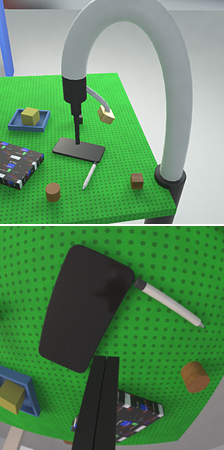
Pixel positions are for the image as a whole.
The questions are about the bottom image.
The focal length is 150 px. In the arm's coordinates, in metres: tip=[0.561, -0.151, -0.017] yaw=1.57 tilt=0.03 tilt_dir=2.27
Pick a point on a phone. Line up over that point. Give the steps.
Phone: at (82, 306)
Where the gripper would land: (112, 323)
Error right in the picture ≈ -0.032 m
Error up in the picture ≈ 0.022 m
Picture right, in the arm's axes = (cos(yaw), sin(yaw)) = (cos(1.57), sin(1.57)) = (0.001, 1.000)
Picture up, in the arm's axes = (-sin(yaw), cos(yaw)) = (-1.000, 0.001)
Move = error right × picture right + error up × picture up = -0.032 × (0.001, 1.000) + 0.022 × (-1.000, 0.001) = (-0.022, -0.032) m
New position = tip + move = (0.561, -0.151) + (-0.022, -0.032) = (0.539, -0.183) m
Length of the move = √((-0.022)² + (-0.032)²) = 0.039 m
Lined up to begin with (within 0.02 m)? 0.039 ≥ 0.02, so no
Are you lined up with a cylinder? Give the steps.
Cylinder: at (194, 376)
Where the gripper would land: (112, 323)
Error right in the picture ≈ 0.113 m
Error up in the picture ≈ -0.059 m
Picture right, in the arm's axes = (cos(yaw), sin(yaw)) = (cos(1.57), sin(1.57)) = (0.001, 1.000)
Picture up, in the arm's axes = (-sin(yaw), cos(yaw)) = (-1.000, 0.001)
Move = error right × picture right + error up × picture up = 0.113 × (0.001, 1.000) + (-0.059) × (-1.000, 0.001) = (0.059, 0.113) m
New position = tip + move = (0.561, -0.151) + (0.059, 0.113) = (0.620, -0.038) m
Length of the move = √(0.059² + 0.113²) = 0.127 m
Lined up (within 0.02 m)? 0.127 ≥ 0.02, so no
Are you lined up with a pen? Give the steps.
Pen: at (167, 301)
Where the gripper would land: (112, 323)
Error right in the picture ≈ 0.058 m
Error up in the picture ≈ 0.034 m
Picture right, in the arm's axes = (cos(yaw), sin(yaw)) = (cos(1.57), sin(1.57)) = (0.001, 1.000)
Picture up, in the arm's axes = (-sin(yaw), cos(yaw)) = (-1.000, 0.001)
Move = error right × picture right + error up × picture up = 0.058 × (0.001, 1.000) + 0.034 × (-1.000, 0.001) = (-0.034, 0.058) m
New position = tip + move = (0.561, -0.151) + (-0.034, 0.058) = (0.527, -0.093) m
Length of the move = √((-0.034)² + 0.058²) = 0.067 m
Lined up (within 0.02 m)? 0.067 ≥ 0.02, so no
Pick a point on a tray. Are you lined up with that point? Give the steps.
Tray: at (18, 379)
Where the gripper would land: (112, 323)
Error right in the picture ≈ -0.165 m
Error up in the picture ≈ -0.101 m
Picture right, in the arm's axes = (cos(yaw), sin(yaw)) = (cos(1.57), sin(1.57)) = (0.001, 1.000)
Picture up, in the arm's axes = (-sin(yaw), cos(yaw)) = (-1.000, 0.001)
Move = error right × picture right + error up × picture up = -0.165 × (0.001, 1.000) + (-0.101) × (-1.000, 0.001) = (0.101, -0.165) m
New position = tip + move = (0.561, -0.151) + (0.101, -0.165) = (0.662, -0.316) m
Length of the move = √(0.101² + (-0.165)²) = 0.193 m
Lined up (within 0.02 m)? 0.193 ≥ 0.02, so no
